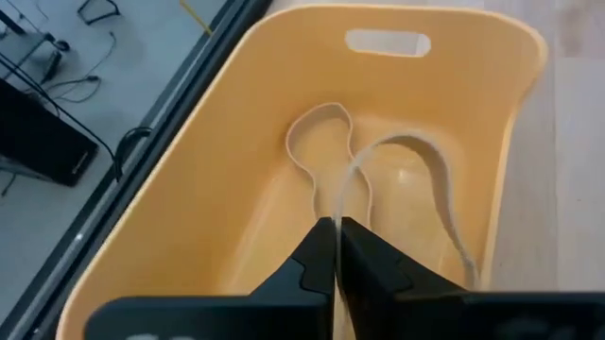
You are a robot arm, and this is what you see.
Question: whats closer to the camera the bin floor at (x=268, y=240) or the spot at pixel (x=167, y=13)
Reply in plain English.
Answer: The bin floor at (x=268, y=240).

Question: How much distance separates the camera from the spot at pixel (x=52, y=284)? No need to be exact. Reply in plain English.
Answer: The spot at pixel (x=52, y=284) sits about 192 mm away.

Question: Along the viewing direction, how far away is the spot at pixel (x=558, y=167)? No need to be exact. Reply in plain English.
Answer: About 174 mm.

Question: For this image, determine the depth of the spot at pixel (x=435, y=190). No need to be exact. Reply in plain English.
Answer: Around 181 mm.

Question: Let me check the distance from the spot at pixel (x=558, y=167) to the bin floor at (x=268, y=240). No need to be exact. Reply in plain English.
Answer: Somewhere around 173 mm.

